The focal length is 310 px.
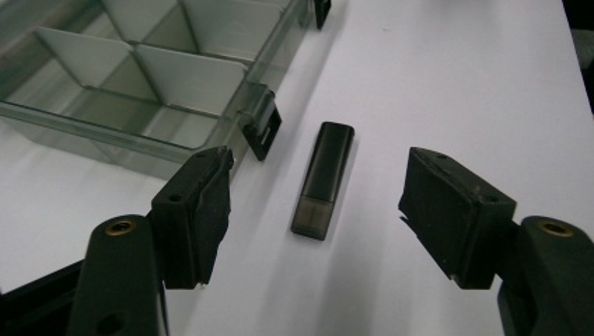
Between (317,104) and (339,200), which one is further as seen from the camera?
(317,104)

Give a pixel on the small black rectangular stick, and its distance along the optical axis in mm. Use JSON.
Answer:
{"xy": [322, 181], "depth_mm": 144}

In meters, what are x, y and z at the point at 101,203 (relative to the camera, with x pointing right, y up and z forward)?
(-0.098, -0.018, 0.152)

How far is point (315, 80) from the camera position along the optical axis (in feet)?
0.64

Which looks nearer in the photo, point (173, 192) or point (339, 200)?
point (173, 192)

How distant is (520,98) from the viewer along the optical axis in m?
0.18

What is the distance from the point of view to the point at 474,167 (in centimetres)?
15.4

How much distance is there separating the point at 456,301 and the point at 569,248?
7.5cm

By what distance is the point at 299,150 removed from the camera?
16.4 cm

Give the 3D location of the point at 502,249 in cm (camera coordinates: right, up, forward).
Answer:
(4.7, -1.9, 6.9)

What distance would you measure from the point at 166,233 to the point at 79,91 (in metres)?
0.18

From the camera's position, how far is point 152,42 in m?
0.16

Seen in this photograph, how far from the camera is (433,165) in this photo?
84mm

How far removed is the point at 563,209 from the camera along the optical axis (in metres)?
0.14

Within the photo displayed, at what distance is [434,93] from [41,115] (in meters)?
0.20

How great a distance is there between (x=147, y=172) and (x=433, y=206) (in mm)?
136

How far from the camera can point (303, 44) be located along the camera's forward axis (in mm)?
214

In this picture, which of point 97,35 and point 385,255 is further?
point 97,35
